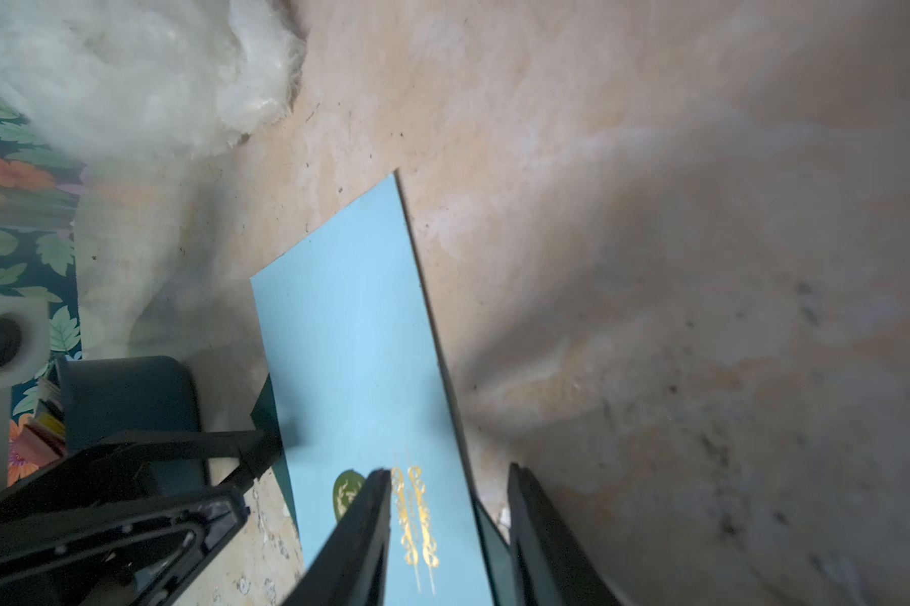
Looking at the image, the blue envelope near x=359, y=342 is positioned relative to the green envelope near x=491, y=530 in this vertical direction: up.
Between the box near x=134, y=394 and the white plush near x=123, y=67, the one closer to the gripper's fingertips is the white plush.
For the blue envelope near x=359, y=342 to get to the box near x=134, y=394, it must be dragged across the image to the left.
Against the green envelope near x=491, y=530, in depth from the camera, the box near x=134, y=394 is farther.
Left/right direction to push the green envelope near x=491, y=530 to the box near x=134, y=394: left.
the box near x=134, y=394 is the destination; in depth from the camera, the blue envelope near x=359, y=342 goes farther
